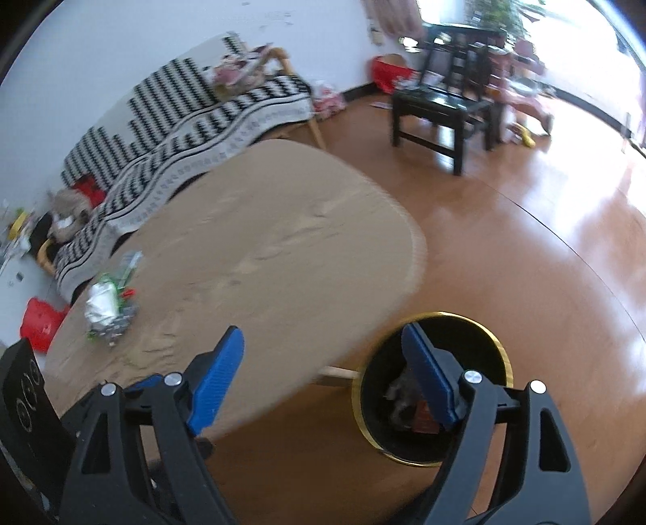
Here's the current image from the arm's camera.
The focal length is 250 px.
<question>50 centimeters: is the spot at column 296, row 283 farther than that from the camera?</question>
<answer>No</answer>
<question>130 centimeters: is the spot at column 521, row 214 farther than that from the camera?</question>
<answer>No</answer>
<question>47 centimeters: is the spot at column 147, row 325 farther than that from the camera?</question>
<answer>No</answer>
